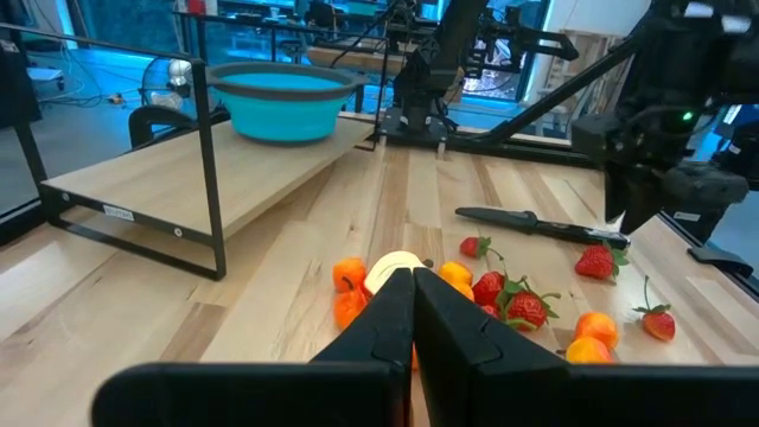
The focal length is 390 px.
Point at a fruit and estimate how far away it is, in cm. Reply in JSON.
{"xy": [597, 326], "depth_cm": 29.8}
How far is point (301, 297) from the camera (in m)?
0.333
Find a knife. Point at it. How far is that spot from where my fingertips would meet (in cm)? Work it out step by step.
Where the fingertips would meet: at (418, 285), depth ≈ 11.0 cm
Knife: at (520, 221), depth ≈ 47.0 cm
Ahead = object depth - fingertip depth = 47.0 - 11.0 = 36.0 cm
Right of the fingertips ≈ 15.8 cm
Down from the fingertips ≈ -1.5 cm
Total distance = √(ahead² + right² + down²) = √(36.0² + 15.8² + (-1.5)²) = 39.3 cm
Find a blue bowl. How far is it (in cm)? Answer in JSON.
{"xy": [282, 99], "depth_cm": 45.7}
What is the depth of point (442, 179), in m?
0.595
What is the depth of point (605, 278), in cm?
39.8
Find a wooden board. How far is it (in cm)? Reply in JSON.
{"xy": [148, 182], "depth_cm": 39.1}
